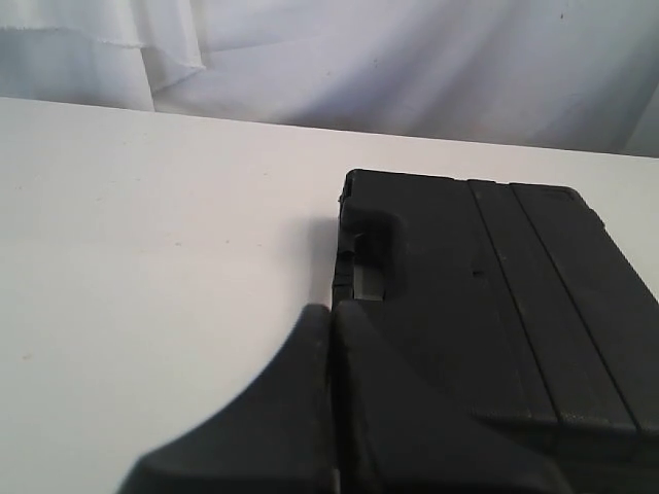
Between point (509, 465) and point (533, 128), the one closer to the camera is point (509, 465).
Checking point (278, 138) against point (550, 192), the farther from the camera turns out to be point (278, 138).
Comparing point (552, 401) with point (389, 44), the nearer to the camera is point (552, 401).
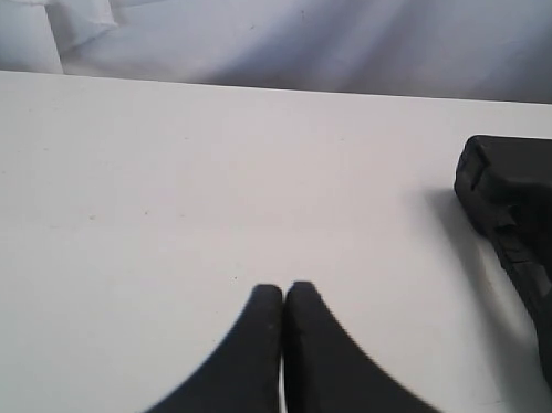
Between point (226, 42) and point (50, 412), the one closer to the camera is point (50, 412).
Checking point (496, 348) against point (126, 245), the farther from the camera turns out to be point (126, 245).
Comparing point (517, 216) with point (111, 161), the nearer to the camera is point (517, 216).
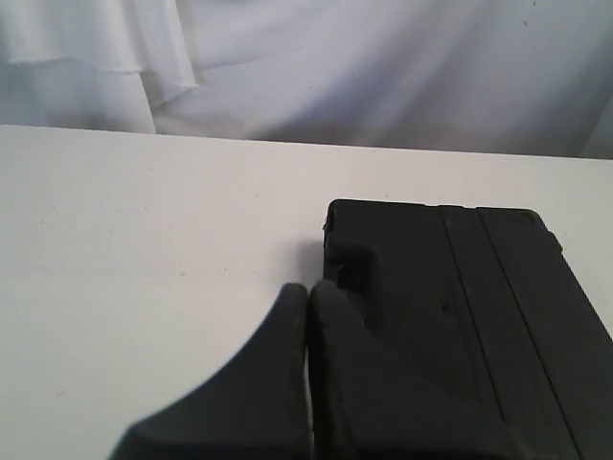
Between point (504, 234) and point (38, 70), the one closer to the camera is point (504, 234).
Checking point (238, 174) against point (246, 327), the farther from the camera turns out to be point (238, 174).
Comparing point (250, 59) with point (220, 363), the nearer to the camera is point (220, 363).
